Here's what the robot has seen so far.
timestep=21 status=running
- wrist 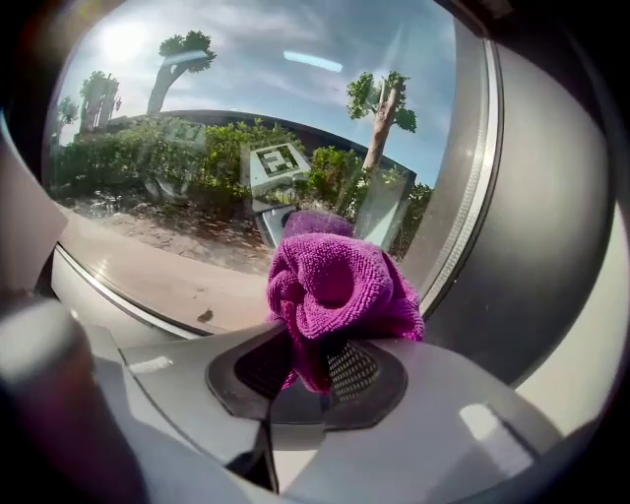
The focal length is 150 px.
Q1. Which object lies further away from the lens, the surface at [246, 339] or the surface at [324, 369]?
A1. The surface at [324, 369].

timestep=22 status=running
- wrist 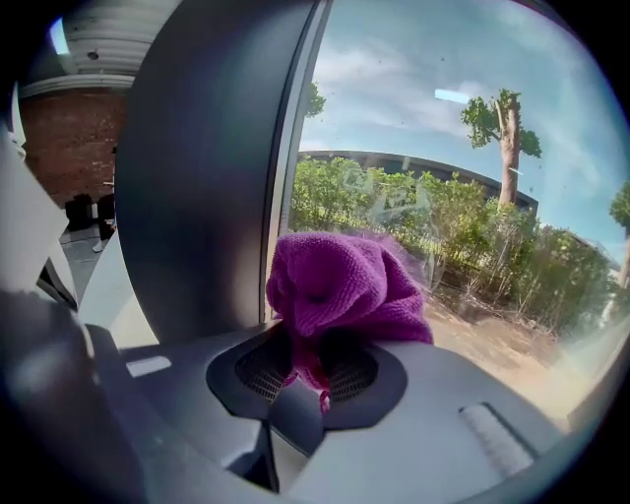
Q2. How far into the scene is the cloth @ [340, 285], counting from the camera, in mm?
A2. Approx. 72 millimetres.

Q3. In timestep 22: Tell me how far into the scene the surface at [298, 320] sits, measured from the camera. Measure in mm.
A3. Approx. 79 millimetres.

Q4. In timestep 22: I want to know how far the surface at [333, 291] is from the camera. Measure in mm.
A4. Approx. 74 millimetres.

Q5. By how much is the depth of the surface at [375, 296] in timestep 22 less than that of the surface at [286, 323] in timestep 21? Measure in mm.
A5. 21 millimetres.

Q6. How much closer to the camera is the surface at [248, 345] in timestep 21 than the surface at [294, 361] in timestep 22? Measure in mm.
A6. 31 millimetres.

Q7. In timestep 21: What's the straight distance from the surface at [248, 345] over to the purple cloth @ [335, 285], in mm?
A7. Approx. 53 millimetres.

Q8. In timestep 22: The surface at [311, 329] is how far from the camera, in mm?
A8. Approx. 77 millimetres.

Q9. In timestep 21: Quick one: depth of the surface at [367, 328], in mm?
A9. Approx. 79 millimetres.

